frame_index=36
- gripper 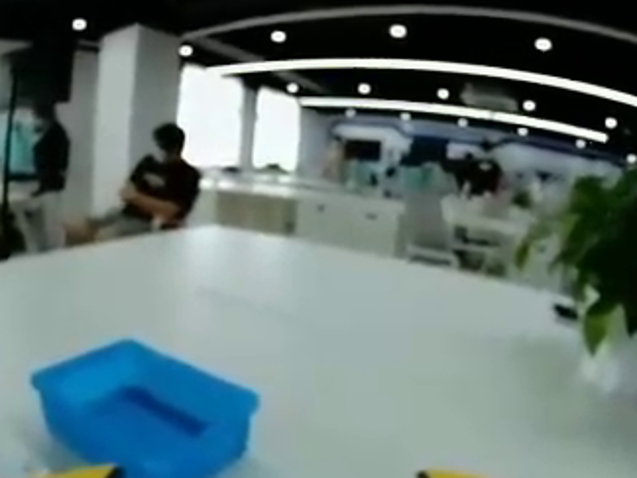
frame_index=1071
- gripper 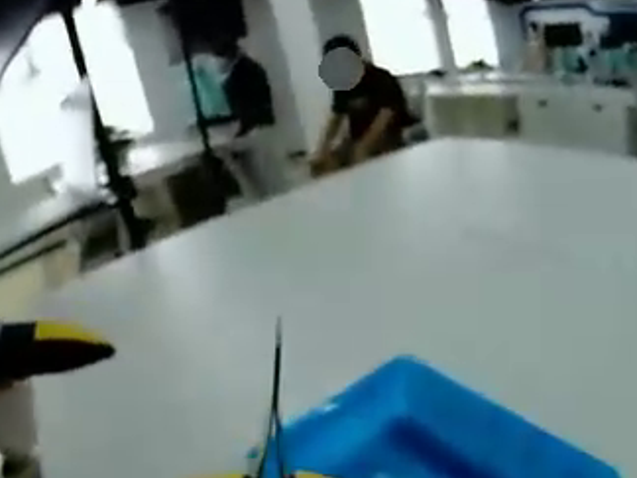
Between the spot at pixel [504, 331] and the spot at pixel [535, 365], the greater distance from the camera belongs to the spot at pixel [504, 331].
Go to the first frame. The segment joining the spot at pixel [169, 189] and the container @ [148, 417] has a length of 2.12 m.
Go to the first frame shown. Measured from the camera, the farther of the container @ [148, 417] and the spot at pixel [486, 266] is the spot at pixel [486, 266].
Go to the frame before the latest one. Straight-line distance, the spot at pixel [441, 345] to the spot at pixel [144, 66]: 3.70 m.
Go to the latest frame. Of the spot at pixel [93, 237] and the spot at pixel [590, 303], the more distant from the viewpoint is the spot at pixel [93, 237].
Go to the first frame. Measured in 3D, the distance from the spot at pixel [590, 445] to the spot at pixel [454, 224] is 2.37 m.
